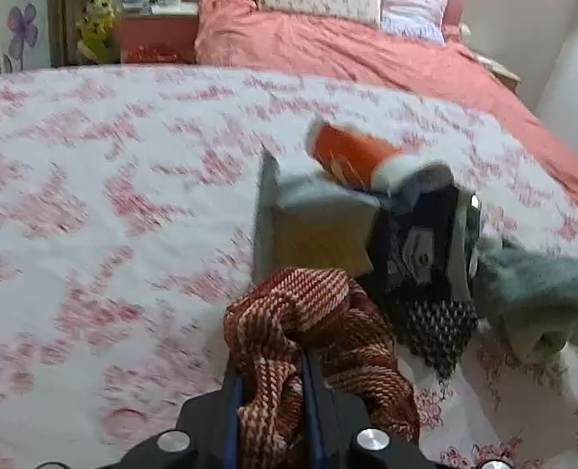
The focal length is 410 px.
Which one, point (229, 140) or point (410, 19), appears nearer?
point (229, 140)

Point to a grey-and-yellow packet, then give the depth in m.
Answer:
(316, 225), 0.166 m

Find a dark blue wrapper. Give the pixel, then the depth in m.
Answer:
[422, 246], 0.177 m

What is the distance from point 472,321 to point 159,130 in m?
0.245

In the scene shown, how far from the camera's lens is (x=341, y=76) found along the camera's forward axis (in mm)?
1216

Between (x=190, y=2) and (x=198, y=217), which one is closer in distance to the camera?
(x=198, y=217)

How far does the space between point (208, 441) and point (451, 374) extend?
13.9 cm

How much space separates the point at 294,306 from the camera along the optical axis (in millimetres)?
115

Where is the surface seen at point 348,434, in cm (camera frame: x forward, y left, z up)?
(7.6, -1.3, -4.1)

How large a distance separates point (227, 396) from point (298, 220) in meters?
0.089

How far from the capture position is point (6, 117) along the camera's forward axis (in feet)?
0.902

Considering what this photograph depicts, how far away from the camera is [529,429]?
15.5cm

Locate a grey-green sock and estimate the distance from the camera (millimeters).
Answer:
(553, 292), 154 millimeters

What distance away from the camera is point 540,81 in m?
2.597

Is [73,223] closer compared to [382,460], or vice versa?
[382,460]

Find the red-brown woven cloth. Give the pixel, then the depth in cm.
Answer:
[316, 344], 11.4 cm

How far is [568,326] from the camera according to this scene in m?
0.160

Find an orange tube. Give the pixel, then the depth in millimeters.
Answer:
(355, 154), 220 millimeters

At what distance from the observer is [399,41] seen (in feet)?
5.999

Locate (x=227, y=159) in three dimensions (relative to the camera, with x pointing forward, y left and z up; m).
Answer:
(0.270, 0.041, 0.051)

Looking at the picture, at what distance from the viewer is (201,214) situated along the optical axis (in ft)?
0.733

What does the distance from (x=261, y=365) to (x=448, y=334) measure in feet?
0.418
